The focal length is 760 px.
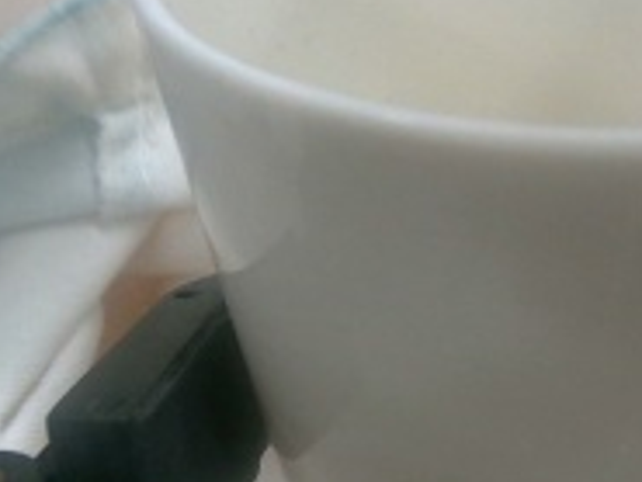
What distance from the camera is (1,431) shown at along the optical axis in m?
0.127

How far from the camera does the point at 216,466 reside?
79 mm

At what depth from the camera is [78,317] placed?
0.139 meters

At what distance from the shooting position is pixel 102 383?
0.071 m

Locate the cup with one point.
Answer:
[574, 209]

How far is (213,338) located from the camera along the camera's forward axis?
0.079m

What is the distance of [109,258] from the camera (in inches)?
5.66

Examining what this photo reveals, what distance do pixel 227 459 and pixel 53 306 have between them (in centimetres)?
6.8

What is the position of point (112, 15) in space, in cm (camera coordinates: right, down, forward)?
(-3.2, -3.6, 12.8)

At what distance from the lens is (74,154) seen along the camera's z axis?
14.0 cm

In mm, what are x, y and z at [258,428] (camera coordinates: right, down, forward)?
(-7, 22, 88)

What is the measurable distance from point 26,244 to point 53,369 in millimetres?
24

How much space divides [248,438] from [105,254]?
0.068 meters

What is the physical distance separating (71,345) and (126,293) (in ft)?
0.056

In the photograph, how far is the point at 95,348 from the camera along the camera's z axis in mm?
141
